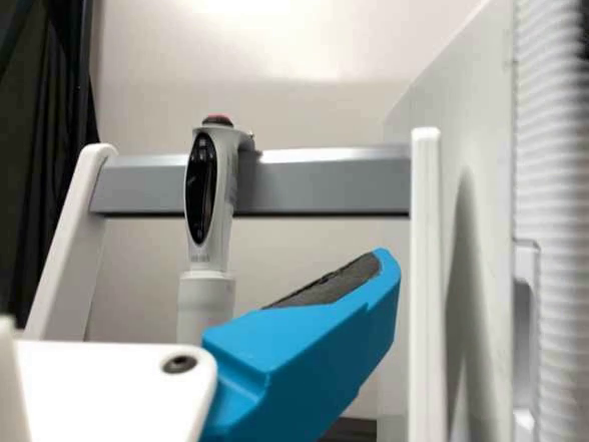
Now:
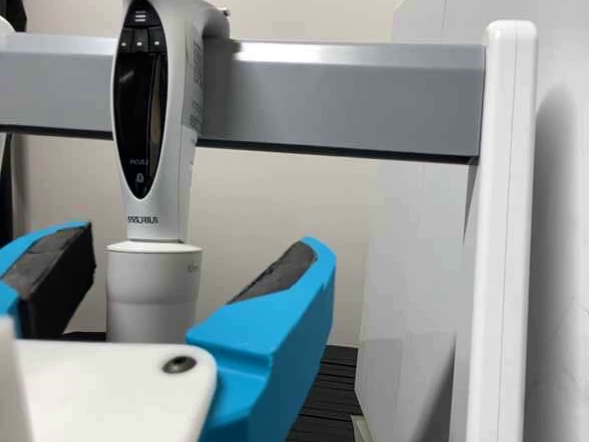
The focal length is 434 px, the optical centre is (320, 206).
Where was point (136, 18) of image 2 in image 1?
[200, 143]
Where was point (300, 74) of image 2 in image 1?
[297, 168]
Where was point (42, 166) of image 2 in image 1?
[104, 264]
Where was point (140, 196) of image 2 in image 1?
[199, 244]
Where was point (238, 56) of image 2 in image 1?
[260, 160]
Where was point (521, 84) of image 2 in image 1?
[431, 166]
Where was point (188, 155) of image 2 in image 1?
[228, 221]
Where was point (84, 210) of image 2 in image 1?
[137, 301]
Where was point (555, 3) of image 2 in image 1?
[460, 115]
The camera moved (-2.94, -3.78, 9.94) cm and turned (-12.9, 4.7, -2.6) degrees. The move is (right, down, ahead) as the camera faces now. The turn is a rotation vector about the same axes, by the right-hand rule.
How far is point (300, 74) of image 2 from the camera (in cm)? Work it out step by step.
In image 1: (297, 168)
Lens distortion: small
With the camera's turn undone = (297, 168) rotated by (12.9, -4.7, 2.6) degrees = (263, 63)
Disparity in x = 263 - 300 = -37 px
Pixels from centre = 263 - 320 = -57 px
Depth = (focal length * move right - pixels from centre * move ahead) / disparity = (434 * (-2.94) - (-57) * 9.94) / (-37) = (-1275.96 - (-566.58)) / (-37) = -709.38 / (-37) = 19.2 cm
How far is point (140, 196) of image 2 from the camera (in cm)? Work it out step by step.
In image 1: (199, 244)
Lens distortion: small
With the camera's turn undone = (199, 244) rotated by (12.9, -4.7, 2.6) degrees = (159, 139)
Disparity in y = 139 - 196 = -57 px
Pixels from centre = 139 - 206 = -67 px
Depth = (focal length * move down - pixels from centre * move ahead) / disparity = (434 * (-3.78) - (-67) * 9.94) / (-57) = (-1640.52 - (-665.98)) / (-57) = -974.54 / (-57) = 17.1 cm
